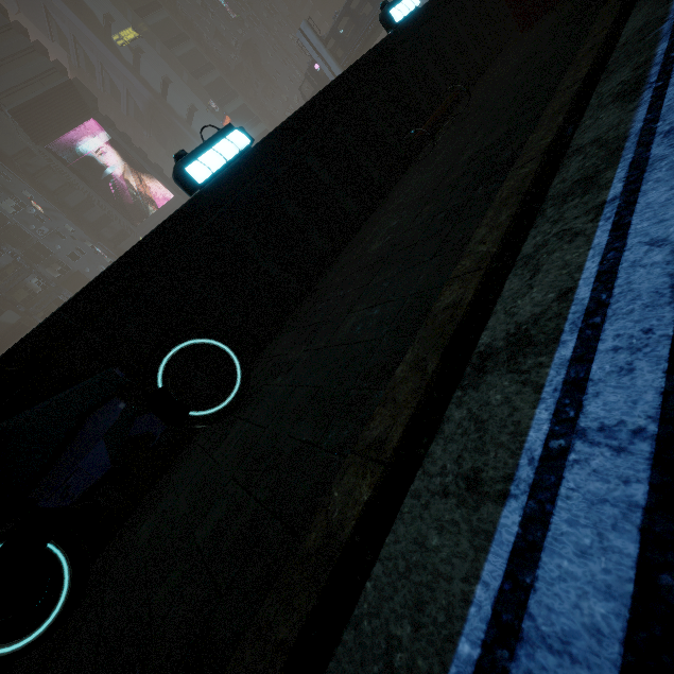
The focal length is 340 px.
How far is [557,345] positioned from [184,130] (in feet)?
292

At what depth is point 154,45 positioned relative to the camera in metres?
62.4

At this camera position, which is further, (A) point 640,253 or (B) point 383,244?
(B) point 383,244

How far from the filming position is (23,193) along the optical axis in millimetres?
45913

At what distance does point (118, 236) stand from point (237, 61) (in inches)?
1997

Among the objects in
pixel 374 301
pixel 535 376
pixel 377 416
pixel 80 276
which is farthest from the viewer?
pixel 80 276

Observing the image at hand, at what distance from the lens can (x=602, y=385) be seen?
103 centimetres

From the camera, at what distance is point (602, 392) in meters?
1.02

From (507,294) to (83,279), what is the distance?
64459 millimetres

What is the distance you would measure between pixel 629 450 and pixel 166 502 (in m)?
3.52

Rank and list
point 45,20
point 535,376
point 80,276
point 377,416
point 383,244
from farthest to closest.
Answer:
point 45,20 → point 80,276 → point 383,244 → point 377,416 → point 535,376

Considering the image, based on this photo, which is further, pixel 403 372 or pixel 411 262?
pixel 411 262

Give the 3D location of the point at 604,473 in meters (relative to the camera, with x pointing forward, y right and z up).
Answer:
(0.87, 0.69, -0.35)

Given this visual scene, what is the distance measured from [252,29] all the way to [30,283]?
211 ft

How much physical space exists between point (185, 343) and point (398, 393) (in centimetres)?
271

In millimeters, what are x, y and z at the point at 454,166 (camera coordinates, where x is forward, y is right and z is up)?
(4148, 1443, 2088)

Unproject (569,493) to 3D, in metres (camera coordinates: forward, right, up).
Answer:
(0.90, 0.62, -0.41)

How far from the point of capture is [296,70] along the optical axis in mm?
72847

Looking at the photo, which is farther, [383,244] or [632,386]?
[383,244]

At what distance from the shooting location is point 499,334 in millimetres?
1539

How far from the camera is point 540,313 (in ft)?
4.65

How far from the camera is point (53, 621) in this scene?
2651 mm

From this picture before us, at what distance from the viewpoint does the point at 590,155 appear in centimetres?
202
